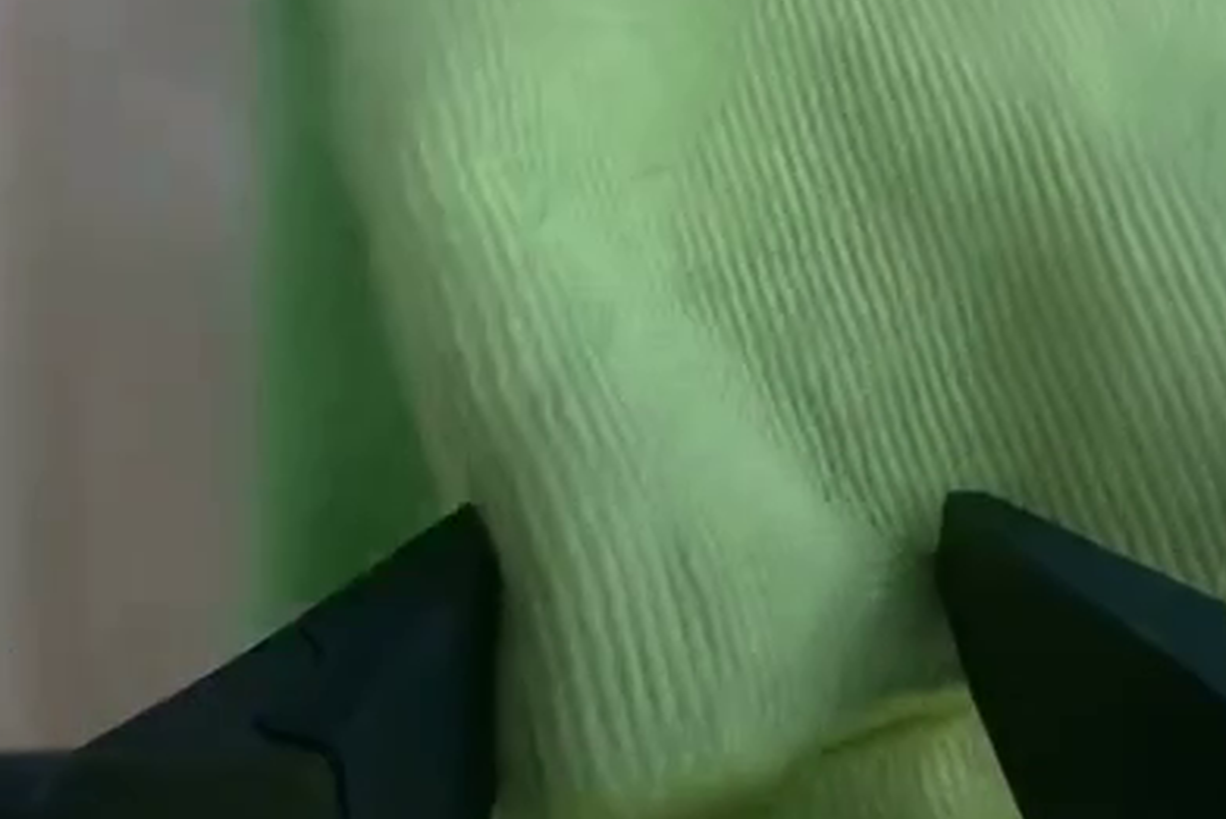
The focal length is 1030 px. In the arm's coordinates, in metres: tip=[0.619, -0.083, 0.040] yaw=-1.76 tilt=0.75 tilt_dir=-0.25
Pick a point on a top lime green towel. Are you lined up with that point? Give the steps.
Top lime green towel: pixel (735, 431)
Going straight down, the gripper lands at: (767, 534)
Gap right in the image ~ -0.004 m
Gap up in the image ~ 0.010 m
Image right, in the arm's axes = (cos(yaw), sin(yaw)) = (cos(-1.76), sin(-1.76)) = (-0.188, -0.982)
Image up, in the arm's axes = (-sin(yaw), cos(yaw)) = (0.982, -0.188)
Move = gap right * image right + gap up * image up = -0.004 * (-0.188, -0.982) + 0.010 * (0.982, -0.188) = (0.011, 0.002) m
New position = tip + move = (0.619, -0.083) + (0.011, 0.002) = (0.630, -0.081) m
Length of the move = sqrt(0.011**2 + 0.002**2) = 0.011 m
Lined up (within 0.02 m)? 0.011 < 0.02, so yes
